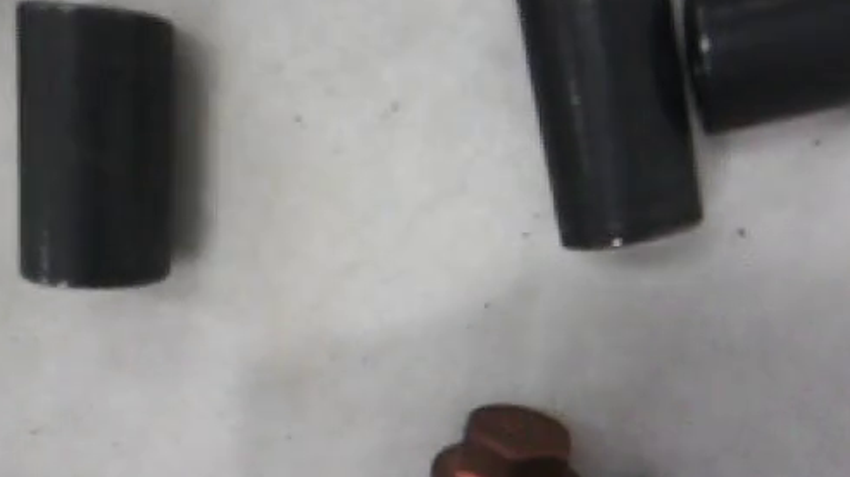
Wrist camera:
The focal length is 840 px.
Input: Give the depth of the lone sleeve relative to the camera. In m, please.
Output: 0.096
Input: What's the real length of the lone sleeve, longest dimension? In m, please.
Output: 0.031
